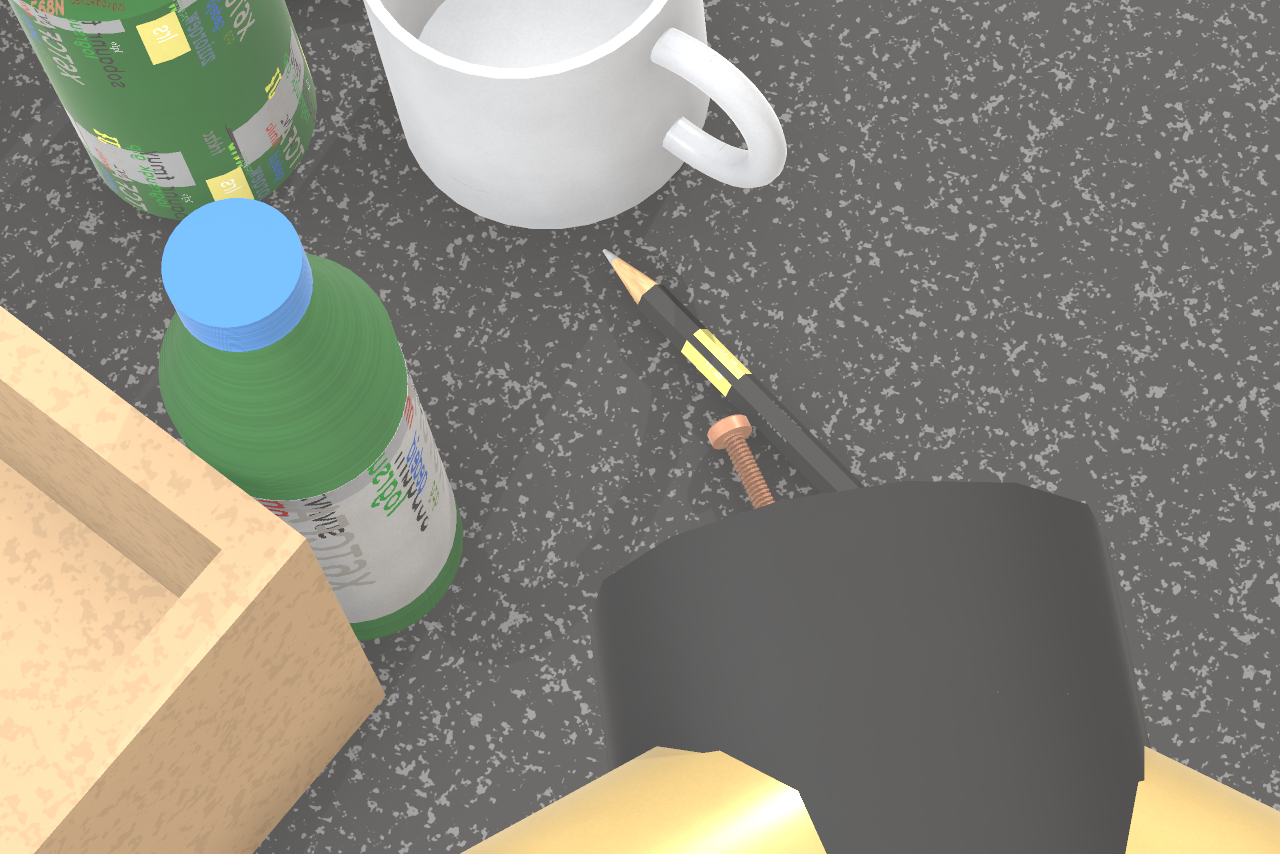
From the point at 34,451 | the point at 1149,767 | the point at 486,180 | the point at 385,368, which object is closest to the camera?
the point at 1149,767

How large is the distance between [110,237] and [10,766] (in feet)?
0.498

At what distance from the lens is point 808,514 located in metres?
0.562

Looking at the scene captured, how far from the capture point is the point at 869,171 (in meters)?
0.838

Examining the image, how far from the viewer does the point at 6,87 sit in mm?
867

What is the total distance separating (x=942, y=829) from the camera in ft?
1.765

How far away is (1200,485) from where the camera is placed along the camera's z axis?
0.798 m

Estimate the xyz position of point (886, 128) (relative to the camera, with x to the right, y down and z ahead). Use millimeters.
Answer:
(68, -82, 843)

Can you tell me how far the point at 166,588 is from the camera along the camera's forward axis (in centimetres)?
80.4

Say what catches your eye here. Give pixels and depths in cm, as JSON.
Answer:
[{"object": "pencil", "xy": [735, 381], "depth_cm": 80.8}]

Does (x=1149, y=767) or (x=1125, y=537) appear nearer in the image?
(x=1149, y=767)

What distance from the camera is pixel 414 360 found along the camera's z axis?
2.713 feet

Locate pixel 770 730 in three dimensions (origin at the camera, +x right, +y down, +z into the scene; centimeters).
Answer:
(2.3, 5.4, 55.1)

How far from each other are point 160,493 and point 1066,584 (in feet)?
0.723

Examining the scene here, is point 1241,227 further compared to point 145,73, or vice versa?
point 1241,227

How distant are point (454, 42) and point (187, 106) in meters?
0.101

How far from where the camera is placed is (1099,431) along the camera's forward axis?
0.806 m

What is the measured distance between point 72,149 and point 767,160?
0.671 feet
